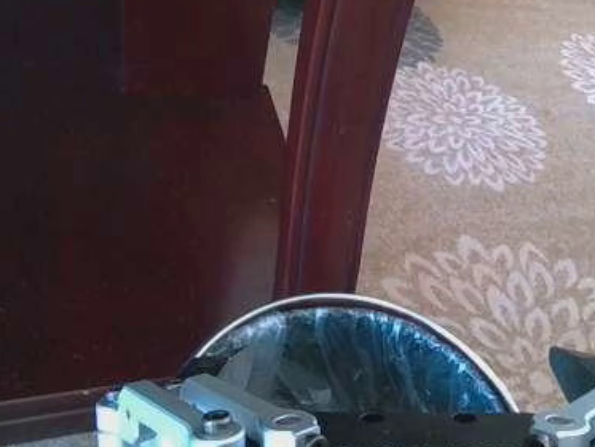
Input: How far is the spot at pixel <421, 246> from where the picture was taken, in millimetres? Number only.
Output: 823
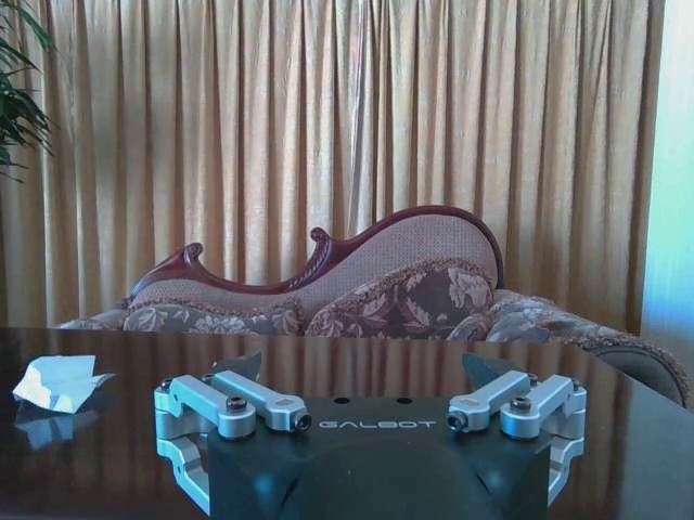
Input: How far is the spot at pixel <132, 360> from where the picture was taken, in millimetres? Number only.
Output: 570
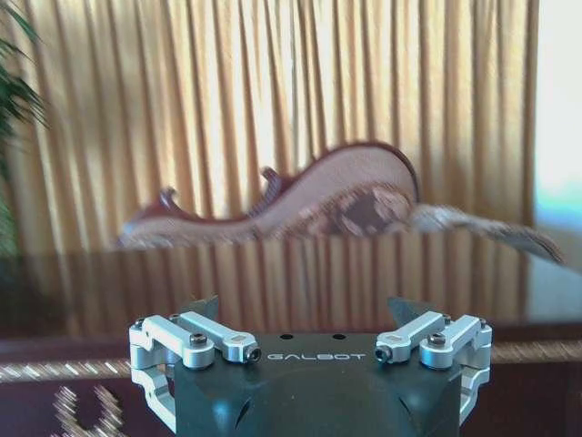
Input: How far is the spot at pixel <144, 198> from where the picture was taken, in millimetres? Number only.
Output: 2538
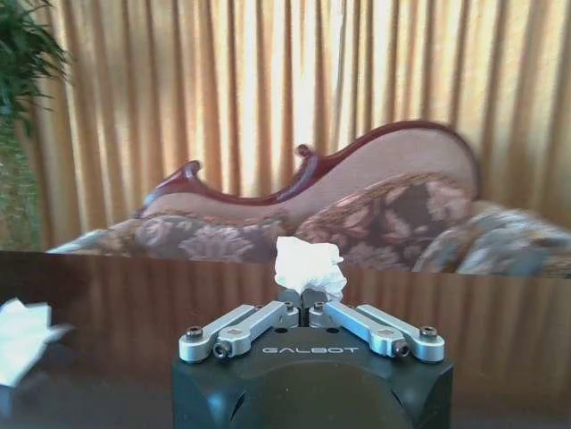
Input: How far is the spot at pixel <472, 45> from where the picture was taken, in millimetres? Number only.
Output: 1967
